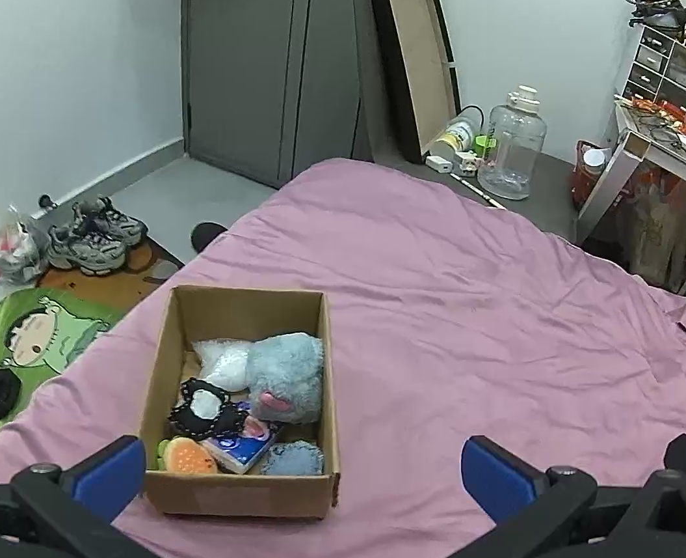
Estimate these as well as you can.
What's the camera depth reading for the white bubble-wrap pouch located at [223, 362]? Measure in inches.
=> 17.4 inches.
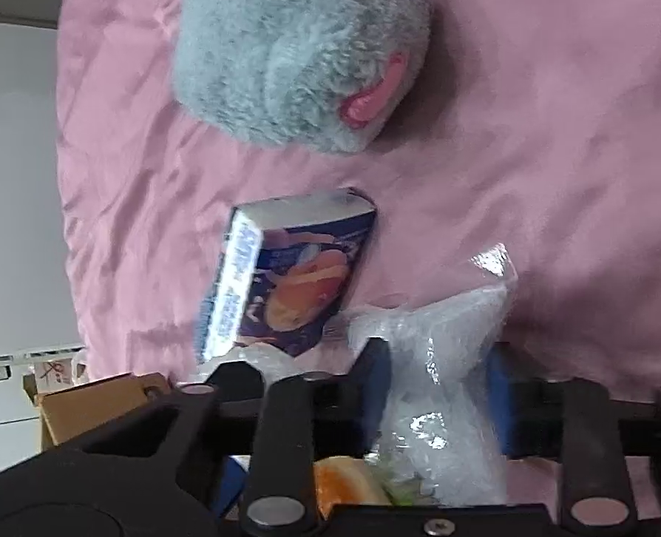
What's the camera depth reading for the surface at [560, 145]? Measure in inches.
=> 5.3 inches.
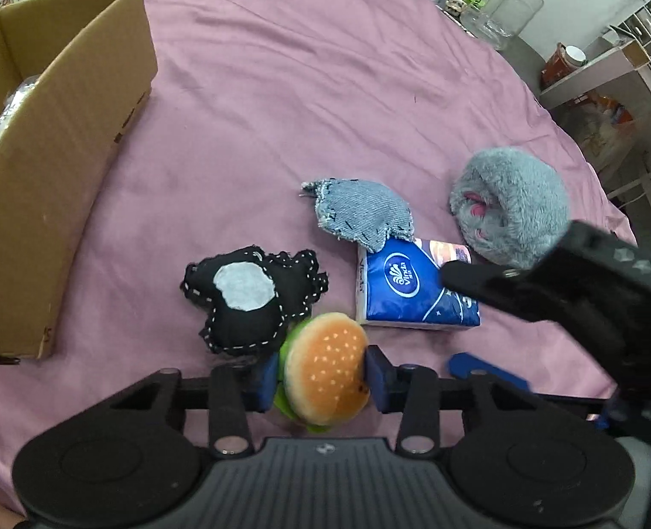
What's the camera depth reading for the purple cloth located at [328, 98]? Measure in inches.
=> 8.8 inches.
